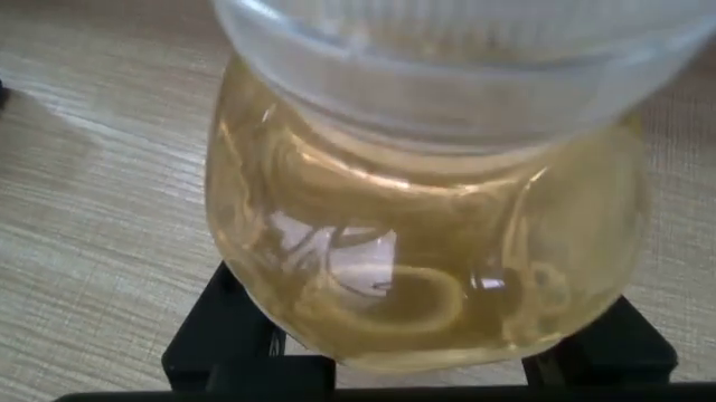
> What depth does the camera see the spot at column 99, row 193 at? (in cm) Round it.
19 centimeters
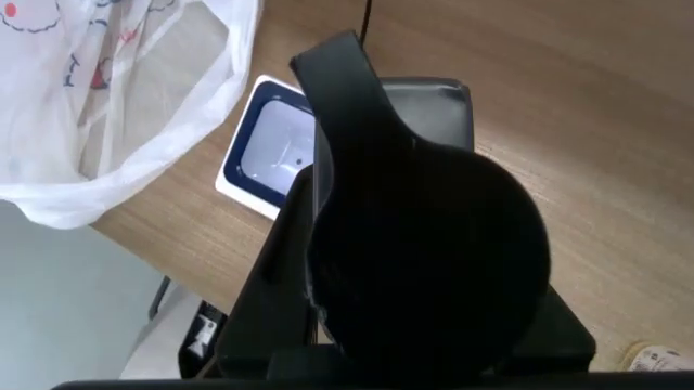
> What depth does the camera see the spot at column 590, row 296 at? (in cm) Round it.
29 centimeters
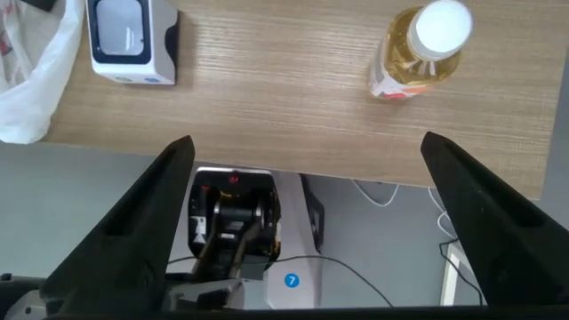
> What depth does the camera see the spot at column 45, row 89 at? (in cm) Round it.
40 centimeters
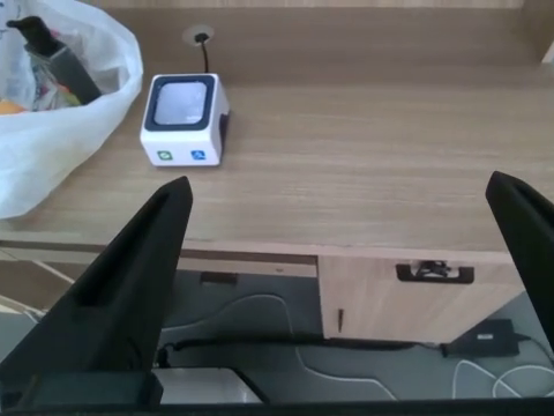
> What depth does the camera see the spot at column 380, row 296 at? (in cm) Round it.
64 centimeters
